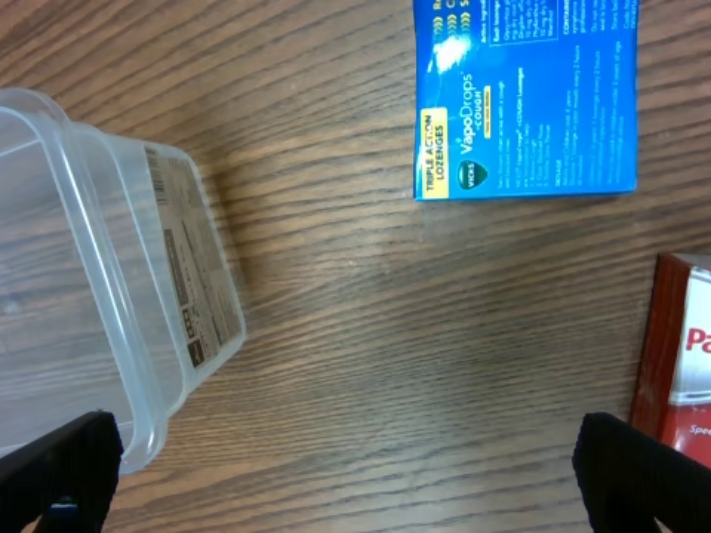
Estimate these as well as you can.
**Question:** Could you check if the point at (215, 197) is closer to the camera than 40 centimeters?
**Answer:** yes

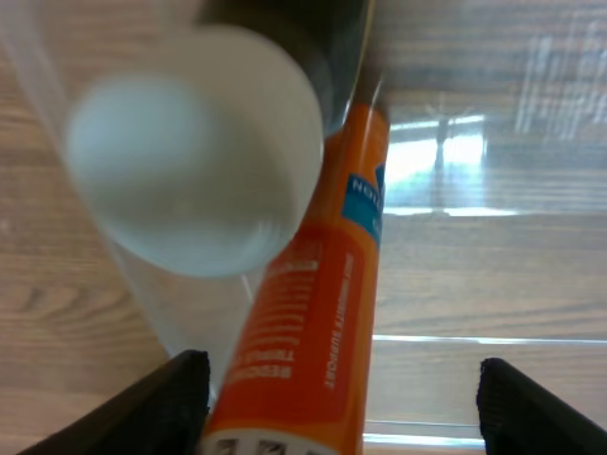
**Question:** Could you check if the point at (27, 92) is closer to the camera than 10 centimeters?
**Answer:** no

